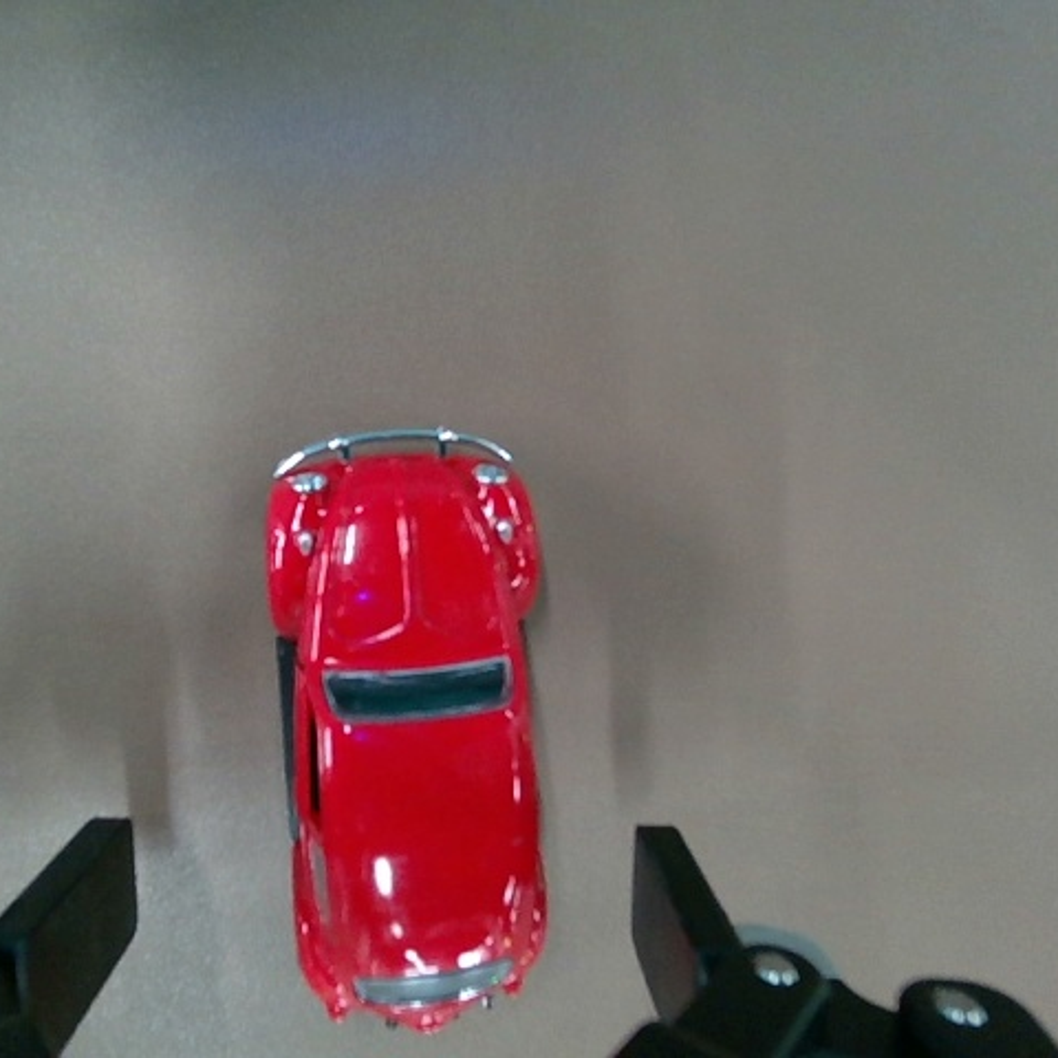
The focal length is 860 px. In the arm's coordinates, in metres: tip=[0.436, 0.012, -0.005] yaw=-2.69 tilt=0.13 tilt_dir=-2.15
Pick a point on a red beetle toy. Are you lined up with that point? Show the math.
Red beetle toy: at (406, 772)
Spot straight below the gripper: (392, 842)
Error right in the image ≈ 0.001 m
Error up in the image ≈ 0.024 m
Image right, in the arm's axes = (cos(yaw), sin(yaw)) = (cos(-2.69), sin(-2.69)) = (-0.900, -0.436)
Image up, in the arm's axes = (-sin(yaw), cos(yaw)) = (0.436, -0.900)
Move = error right × image right + error up × image up = 0.001 × (-0.900, -0.436) + 0.024 × (0.436, -0.900) = (0.010, -0.022) m
Target = tip + move = (0.436, 0.012) + (0.010, -0.022) = (0.446, -0.010) m
Distance to move = √(0.010² + (-0.022)²) = 0.024 m
Lined up (within 0.02 m)? 0.024 ≥ 0.02, so no
